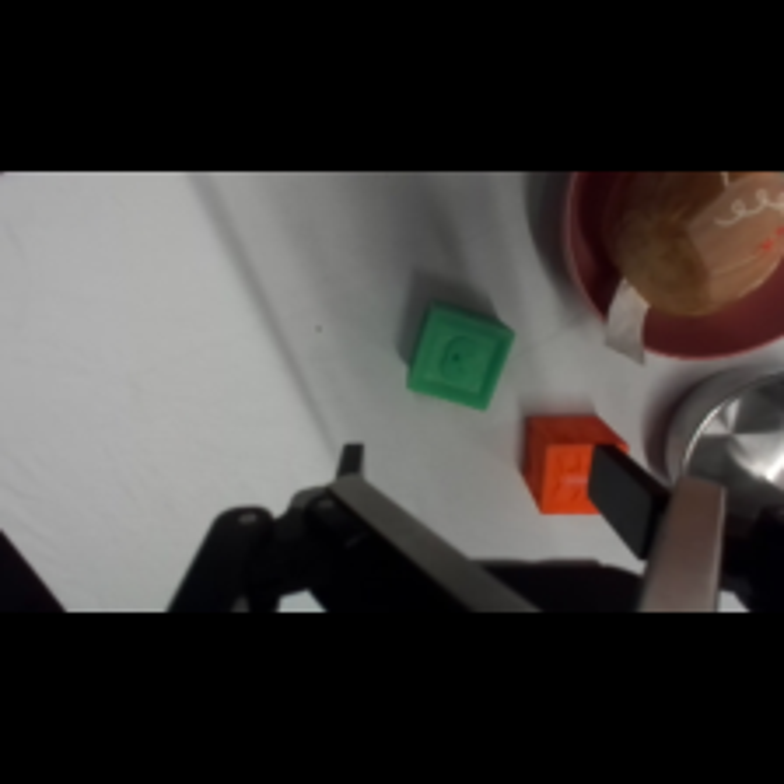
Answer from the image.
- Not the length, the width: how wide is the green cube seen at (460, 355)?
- 6.0 cm.
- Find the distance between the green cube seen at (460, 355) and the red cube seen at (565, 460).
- 10.5 cm.
